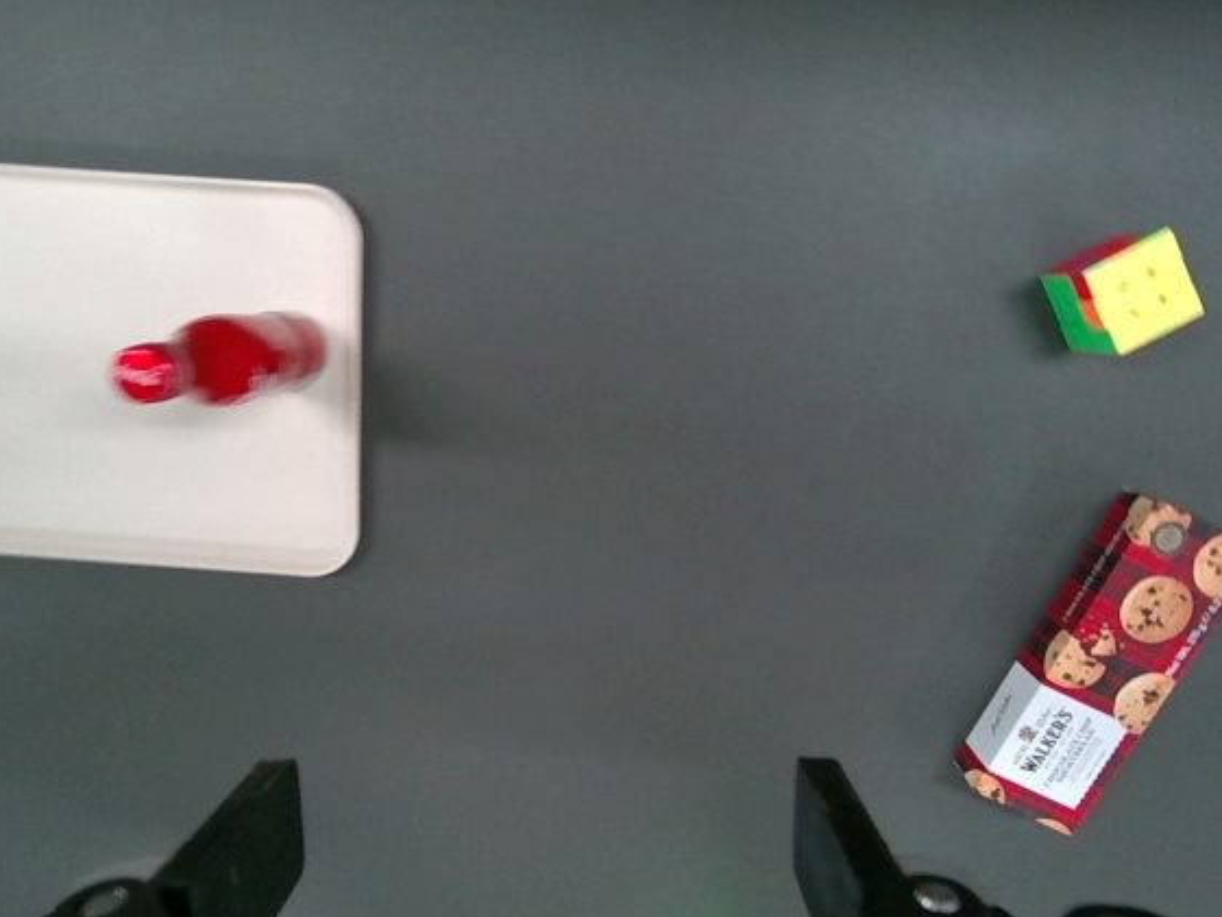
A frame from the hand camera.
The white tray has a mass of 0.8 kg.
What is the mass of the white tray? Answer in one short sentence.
The white tray has a mass of 0.8 kg.
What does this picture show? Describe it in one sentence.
A red bottle on a white tray, a colourful puzzle cube and a red Walker's cookie box are on a dark grey surface, with two black gripper fingers at the bottom edge.
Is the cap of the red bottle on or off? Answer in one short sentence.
The cap is on the bottle.
Measure the cookie box at pixel x=1109, y=665 for me, longest side.
237 mm
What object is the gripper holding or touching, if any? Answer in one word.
Nothing
